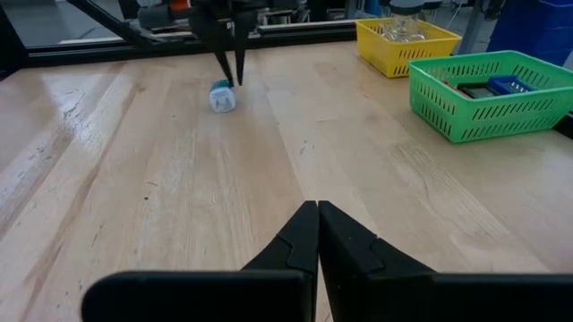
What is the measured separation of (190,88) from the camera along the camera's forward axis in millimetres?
437

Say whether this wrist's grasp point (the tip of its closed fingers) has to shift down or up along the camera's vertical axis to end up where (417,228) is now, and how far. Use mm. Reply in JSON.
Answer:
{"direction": "down", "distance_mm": 30}

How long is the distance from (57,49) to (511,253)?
73.6cm

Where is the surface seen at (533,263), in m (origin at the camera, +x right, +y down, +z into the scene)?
(0.164, 0.067, 0.193)

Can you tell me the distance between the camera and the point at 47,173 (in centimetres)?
28.3

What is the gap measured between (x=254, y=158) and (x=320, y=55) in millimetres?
338

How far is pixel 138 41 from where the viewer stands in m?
0.538

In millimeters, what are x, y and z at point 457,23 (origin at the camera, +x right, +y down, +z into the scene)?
(1849, -1530, 3148)

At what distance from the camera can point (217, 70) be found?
49.8 cm

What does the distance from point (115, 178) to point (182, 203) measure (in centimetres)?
8.3

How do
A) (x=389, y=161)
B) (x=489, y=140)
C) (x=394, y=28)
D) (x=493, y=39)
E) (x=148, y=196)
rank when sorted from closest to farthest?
(x=148, y=196) < (x=389, y=161) < (x=489, y=140) < (x=394, y=28) < (x=493, y=39)

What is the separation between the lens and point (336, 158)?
0.292 meters

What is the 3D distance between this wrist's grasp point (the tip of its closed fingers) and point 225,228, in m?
0.133

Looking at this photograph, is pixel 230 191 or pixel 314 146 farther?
pixel 314 146

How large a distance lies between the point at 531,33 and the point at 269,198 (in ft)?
9.867

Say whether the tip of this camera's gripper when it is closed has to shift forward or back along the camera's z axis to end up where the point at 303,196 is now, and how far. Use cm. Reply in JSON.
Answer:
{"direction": "forward", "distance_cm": 14.1}

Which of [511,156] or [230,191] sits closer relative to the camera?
[230,191]

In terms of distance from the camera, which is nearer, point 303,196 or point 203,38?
point 303,196

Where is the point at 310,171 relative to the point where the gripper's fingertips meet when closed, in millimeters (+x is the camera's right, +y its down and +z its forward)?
(10, -12, 168)

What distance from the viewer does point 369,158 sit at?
0.291m

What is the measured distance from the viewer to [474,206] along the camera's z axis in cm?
23.6

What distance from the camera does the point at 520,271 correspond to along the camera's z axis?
0.189m

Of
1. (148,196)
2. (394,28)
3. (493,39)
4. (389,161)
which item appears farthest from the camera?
(493,39)

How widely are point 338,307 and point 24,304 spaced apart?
210 millimetres

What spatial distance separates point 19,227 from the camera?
229 mm

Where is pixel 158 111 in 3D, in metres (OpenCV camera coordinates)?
(-0.170, -0.069, 0.381)

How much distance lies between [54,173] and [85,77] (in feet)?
0.910
